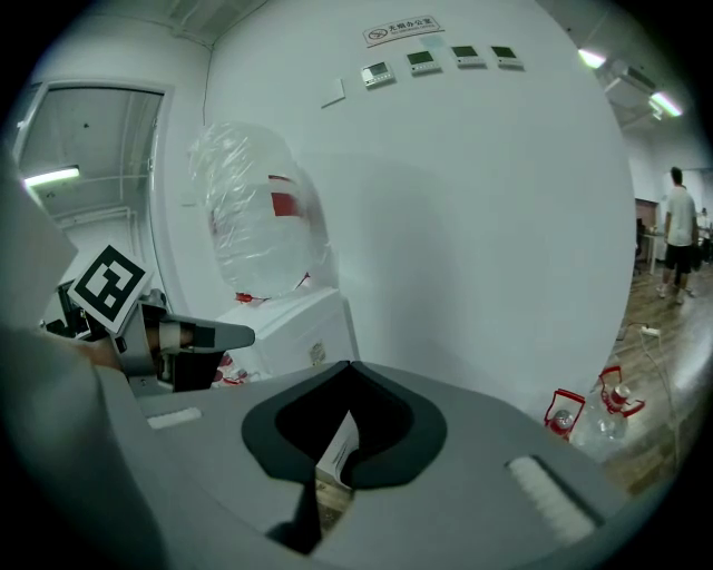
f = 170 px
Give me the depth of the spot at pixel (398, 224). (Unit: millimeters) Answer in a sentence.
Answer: The distance between the lens and the spot at pixel (398, 224) is 405 millimeters.
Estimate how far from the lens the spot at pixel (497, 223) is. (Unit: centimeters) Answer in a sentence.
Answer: The estimated depth of the spot at pixel (497, 223) from the camera is 31.1 centimeters.
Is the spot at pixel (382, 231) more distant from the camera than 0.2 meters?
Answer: Yes
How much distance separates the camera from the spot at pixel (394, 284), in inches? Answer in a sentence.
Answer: The camera sees the spot at pixel (394, 284) at a depth of 17.9 inches.
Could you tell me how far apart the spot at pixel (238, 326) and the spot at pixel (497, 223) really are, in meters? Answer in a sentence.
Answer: From the spot at pixel (238, 326) to the spot at pixel (497, 223) it is 0.514 meters.
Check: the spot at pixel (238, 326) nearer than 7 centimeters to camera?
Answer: No
